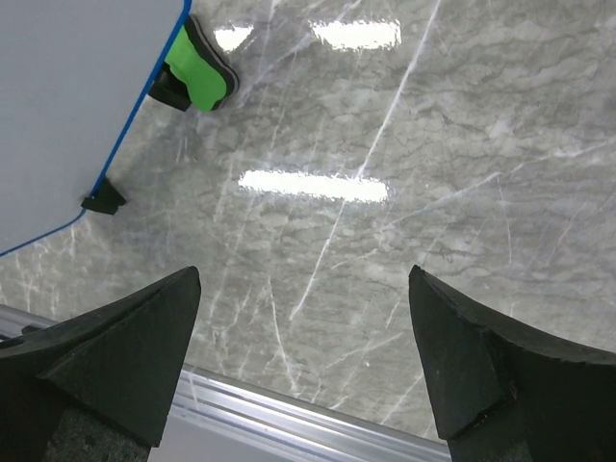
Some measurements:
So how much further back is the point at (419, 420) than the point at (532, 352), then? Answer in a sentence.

Relative to the camera, the point at (419, 420) is deeper than the point at (532, 352) by 290 mm.

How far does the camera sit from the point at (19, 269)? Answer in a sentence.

The point at (19, 269) has a depth from the camera of 517 mm.

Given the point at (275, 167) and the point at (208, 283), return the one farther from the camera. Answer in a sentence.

Between the point at (275, 167) and the point at (208, 283), the more distant from the lens is the point at (208, 283).

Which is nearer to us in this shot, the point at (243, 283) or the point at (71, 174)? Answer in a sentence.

Between the point at (71, 174) and the point at (243, 283), the nearer to the camera turns out to be the point at (71, 174).

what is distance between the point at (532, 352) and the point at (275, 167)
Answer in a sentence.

The direct distance between the point at (532, 352) and the point at (275, 167) works out to 266 mm.

